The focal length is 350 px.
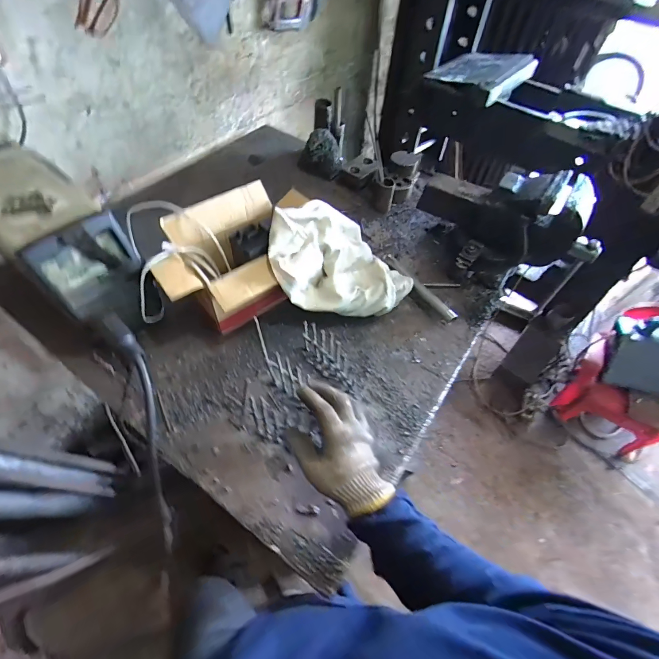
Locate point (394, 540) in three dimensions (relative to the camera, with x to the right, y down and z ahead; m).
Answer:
(0.078, 0.252, 0.418)

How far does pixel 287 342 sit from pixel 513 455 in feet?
4.353

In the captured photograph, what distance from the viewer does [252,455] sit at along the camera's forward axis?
547mm

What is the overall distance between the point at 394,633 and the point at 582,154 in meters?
1.419

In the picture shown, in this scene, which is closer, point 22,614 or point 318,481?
point 318,481

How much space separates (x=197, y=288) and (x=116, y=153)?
0.585 m

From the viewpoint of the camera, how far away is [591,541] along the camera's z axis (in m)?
1.383

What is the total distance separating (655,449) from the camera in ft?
6.653

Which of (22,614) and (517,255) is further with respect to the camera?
(22,614)

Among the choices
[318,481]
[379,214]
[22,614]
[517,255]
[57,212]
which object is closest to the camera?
[318,481]

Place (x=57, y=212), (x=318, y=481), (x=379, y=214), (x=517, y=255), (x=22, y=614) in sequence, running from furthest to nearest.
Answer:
(x=22, y=614)
(x=379, y=214)
(x=517, y=255)
(x=57, y=212)
(x=318, y=481)

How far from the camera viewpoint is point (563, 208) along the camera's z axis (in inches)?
25.64

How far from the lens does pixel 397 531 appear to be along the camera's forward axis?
417 mm

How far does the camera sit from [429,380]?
0.653m

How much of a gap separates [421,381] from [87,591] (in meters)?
1.264

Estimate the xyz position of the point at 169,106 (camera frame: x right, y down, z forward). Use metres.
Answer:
(-0.425, -0.593, 0.929)

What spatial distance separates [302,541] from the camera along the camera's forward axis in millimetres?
479

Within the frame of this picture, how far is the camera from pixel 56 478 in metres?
1.039

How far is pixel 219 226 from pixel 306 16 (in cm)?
92.3

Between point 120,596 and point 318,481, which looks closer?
point 318,481

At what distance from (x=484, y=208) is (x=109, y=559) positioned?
149.4 cm

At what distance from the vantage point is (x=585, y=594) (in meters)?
1.251

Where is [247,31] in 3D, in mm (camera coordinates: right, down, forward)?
(-234, -848, 994)
